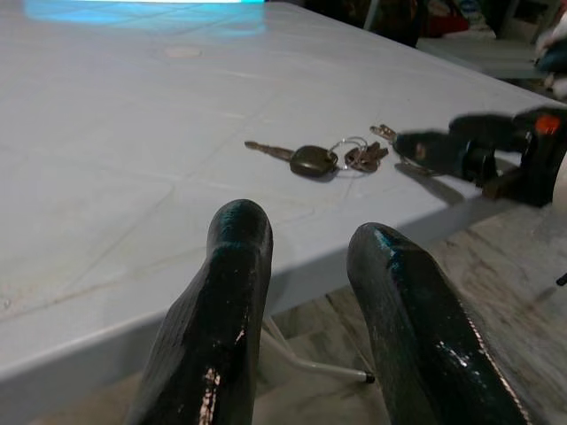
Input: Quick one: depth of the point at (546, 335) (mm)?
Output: 1029 mm
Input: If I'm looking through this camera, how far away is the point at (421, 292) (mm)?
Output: 65 mm
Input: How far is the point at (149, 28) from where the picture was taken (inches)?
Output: 22.4 in
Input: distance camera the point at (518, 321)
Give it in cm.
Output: 105.3 cm
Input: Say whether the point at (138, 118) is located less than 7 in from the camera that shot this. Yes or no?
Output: no
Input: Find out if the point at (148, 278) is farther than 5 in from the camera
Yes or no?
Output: yes
